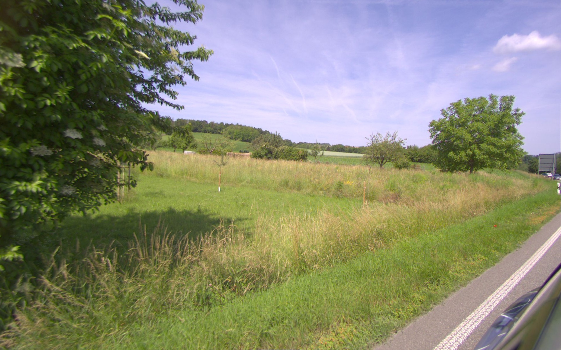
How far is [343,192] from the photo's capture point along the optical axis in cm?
1628

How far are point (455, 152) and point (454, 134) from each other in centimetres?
234

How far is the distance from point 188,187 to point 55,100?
15.4m

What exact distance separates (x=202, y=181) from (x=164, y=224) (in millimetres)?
11020

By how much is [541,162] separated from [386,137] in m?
41.6

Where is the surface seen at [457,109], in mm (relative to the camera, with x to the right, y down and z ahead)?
(20132, -6710, 32378)

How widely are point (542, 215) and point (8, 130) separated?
14.4 meters

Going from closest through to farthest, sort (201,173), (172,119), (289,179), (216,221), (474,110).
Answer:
(172,119), (216,221), (289,179), (201,173), (474,110)

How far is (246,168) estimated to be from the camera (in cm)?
2513

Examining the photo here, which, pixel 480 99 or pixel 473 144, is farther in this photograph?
pixel 480 99

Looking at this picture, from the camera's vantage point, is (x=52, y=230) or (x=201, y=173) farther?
(x=201, y=173)

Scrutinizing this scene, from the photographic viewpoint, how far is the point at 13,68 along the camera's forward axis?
2433 millimetres

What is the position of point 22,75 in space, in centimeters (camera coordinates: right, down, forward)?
(-219, -80, 251)

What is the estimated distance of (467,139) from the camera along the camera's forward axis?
31.8 m

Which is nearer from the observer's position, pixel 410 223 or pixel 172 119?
pixel 172 119

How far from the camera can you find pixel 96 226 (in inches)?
360

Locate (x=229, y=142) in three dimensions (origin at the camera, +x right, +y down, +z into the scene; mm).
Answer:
(-8569, -5066, 52612)

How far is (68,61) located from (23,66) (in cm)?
33

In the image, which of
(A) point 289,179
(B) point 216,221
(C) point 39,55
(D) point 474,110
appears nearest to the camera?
(C) point 39,55

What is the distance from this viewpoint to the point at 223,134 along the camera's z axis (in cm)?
5395

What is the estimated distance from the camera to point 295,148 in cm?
5091

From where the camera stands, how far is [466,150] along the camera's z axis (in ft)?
104

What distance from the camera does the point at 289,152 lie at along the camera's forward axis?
1992 inches
